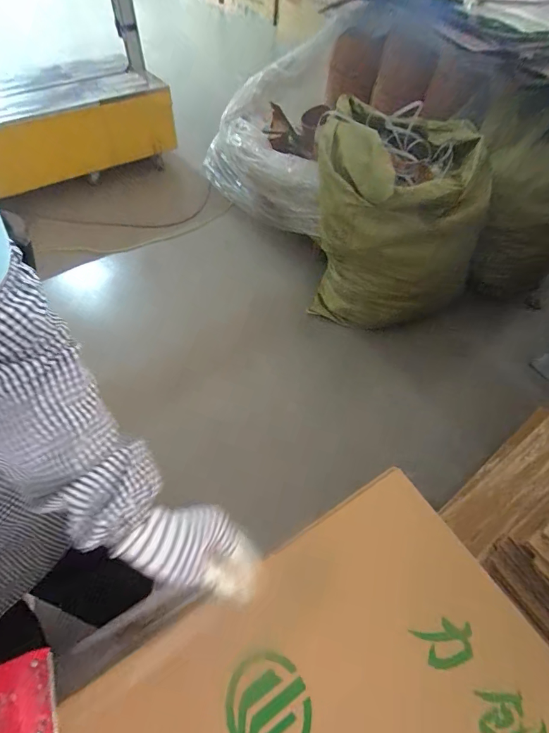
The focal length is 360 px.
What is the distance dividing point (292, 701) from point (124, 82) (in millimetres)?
2896

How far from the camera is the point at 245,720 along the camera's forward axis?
1.225 feet

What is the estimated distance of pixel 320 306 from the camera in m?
1.735

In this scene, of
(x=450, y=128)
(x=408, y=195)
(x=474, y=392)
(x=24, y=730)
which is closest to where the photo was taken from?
(x=24, y=730)

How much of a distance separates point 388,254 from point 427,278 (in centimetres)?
23.8

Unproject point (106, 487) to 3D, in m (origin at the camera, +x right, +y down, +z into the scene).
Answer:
(-0.160, 0.115, 0.345)

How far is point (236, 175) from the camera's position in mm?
2051

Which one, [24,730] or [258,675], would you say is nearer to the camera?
[24,730]

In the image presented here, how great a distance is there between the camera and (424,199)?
1.164 m

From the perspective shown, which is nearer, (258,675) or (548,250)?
(258,675)

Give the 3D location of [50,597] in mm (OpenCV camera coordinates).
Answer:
(-450, 463, 729)

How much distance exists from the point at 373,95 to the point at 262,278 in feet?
4.249

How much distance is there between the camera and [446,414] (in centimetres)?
178.7

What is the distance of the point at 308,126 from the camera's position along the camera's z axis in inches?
88.03

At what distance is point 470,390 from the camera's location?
1.763m

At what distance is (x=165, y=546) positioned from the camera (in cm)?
36.3

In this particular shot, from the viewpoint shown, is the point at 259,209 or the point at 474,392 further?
the point at 259,209

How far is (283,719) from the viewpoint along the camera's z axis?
0.373 metres

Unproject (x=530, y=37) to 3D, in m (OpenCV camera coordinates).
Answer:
(0.843, -1.080, 1.193)

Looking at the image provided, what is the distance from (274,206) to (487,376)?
4.524ft

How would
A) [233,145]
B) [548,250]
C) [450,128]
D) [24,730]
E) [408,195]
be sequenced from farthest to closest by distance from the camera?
[233,145] > [548,250] > [450,128] > [408,195] > [24,730]

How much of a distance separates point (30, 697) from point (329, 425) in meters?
1.365

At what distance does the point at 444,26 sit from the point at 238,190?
1174mm
